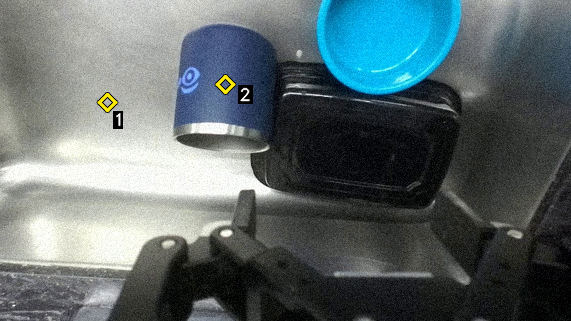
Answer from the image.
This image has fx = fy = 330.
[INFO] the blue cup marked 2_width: 8 cm
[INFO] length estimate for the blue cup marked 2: 12 cm
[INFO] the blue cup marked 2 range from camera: 26 cm
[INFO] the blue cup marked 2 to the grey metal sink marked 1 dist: 17 cm
